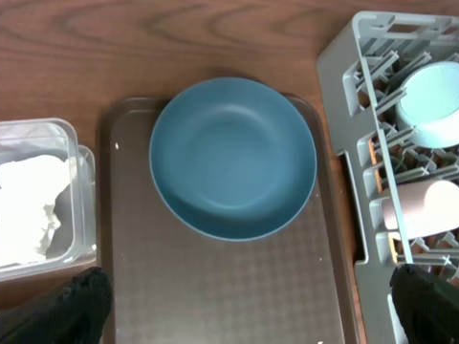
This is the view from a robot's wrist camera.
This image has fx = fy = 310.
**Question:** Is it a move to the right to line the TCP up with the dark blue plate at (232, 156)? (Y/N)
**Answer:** N

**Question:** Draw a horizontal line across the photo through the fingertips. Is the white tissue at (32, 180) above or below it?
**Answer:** In the photo, the white tissue at (32, 180) is above the fingertips.

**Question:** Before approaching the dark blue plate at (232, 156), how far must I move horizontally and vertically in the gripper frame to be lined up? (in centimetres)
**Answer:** The gripper should go 2.2 centimetres to the left and 9.1 centimetres down.

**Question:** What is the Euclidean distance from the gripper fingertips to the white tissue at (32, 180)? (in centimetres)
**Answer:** My estimate: 32.8 centimetres.

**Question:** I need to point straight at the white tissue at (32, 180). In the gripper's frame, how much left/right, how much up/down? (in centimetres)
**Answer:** To line the gripper up with the white tissue at (32, 180) in its own frame, it should move 23.0 centimetres to the left and 7.9 centimetres down.

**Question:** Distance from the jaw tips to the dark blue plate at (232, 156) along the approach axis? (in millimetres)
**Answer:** Roughly 313 millimetres.

